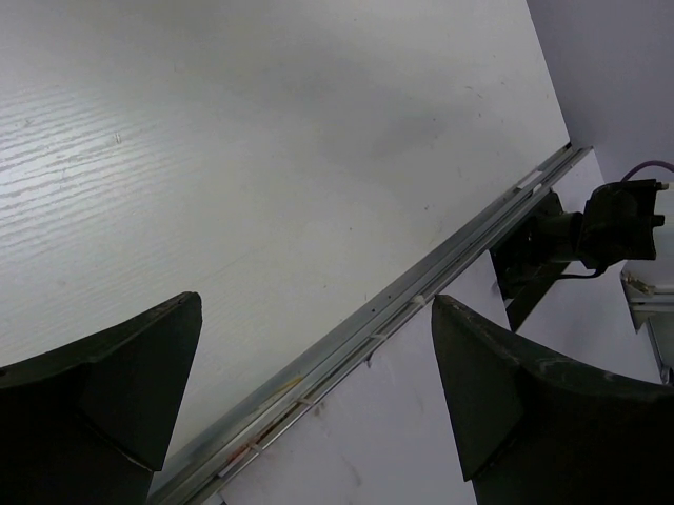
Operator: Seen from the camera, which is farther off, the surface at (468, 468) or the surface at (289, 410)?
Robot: the surface at (289, 410)
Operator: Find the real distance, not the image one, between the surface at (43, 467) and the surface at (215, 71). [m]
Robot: ~0.304m
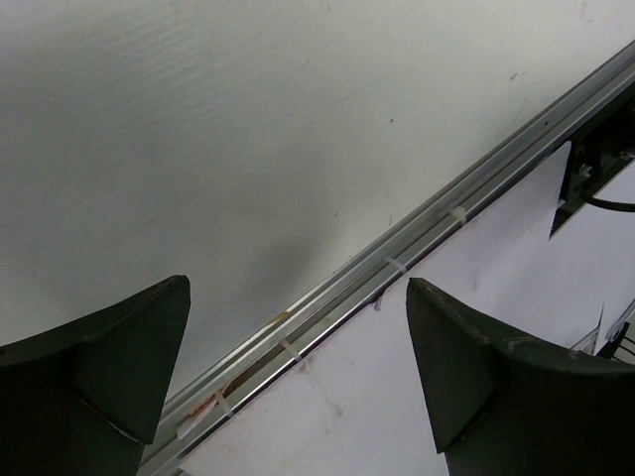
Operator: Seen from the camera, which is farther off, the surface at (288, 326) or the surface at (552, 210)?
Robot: the surface at (552, 210)
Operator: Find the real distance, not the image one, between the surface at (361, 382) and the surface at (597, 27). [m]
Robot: ~0.325m
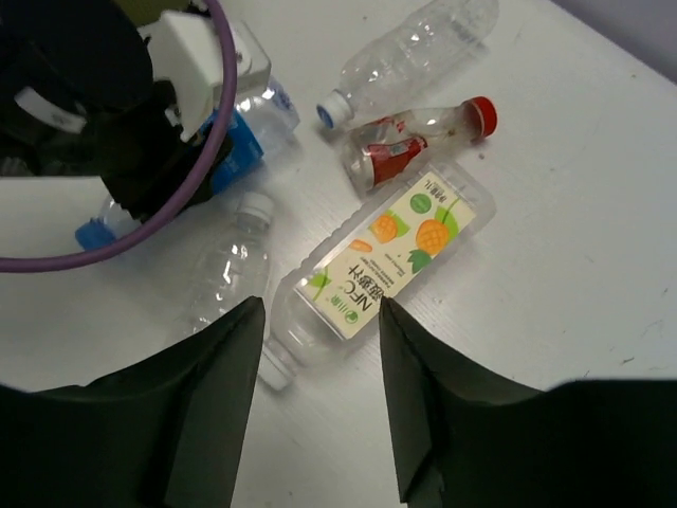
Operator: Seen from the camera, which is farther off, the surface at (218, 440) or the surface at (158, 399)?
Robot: the surface at (218, 440)
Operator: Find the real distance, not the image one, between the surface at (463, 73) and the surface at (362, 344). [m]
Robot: ~0.308m
